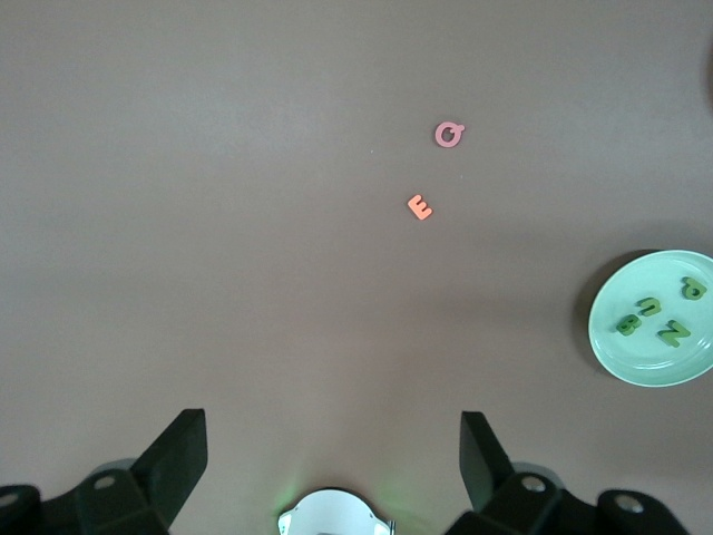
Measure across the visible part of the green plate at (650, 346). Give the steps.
Physical span ≈ 19.2 cm
Edges: (650, 254), (650, 386)
Span in the image = 386 - 254 = 132 px
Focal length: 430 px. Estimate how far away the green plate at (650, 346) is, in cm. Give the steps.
Depth = focal length × physical span / span in the image = 430 × 19.2 / 132 = 62.5 cm
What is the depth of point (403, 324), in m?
0.645
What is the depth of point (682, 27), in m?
0.525
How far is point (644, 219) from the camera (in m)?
0.582
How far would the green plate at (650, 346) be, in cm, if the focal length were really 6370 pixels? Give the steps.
Depth = focal length × physical span / span in the image = 6370 × 19.2 / 132 = 926.5 cm
